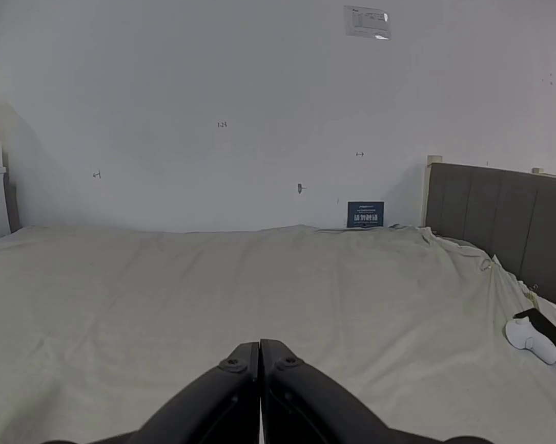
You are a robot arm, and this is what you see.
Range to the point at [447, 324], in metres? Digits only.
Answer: 0.499
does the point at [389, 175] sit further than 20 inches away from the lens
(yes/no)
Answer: yes
